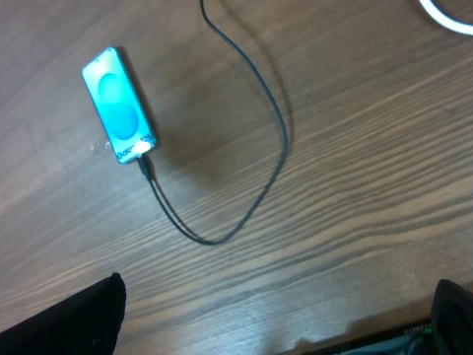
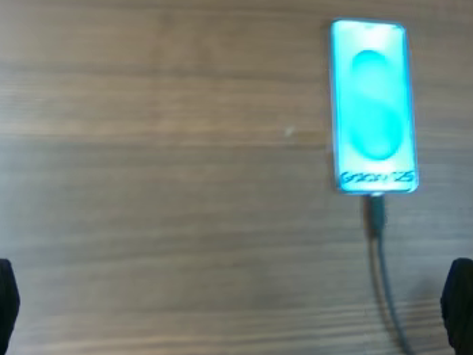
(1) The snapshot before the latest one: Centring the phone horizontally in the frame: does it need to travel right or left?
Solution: right
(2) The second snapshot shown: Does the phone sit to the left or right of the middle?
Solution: right
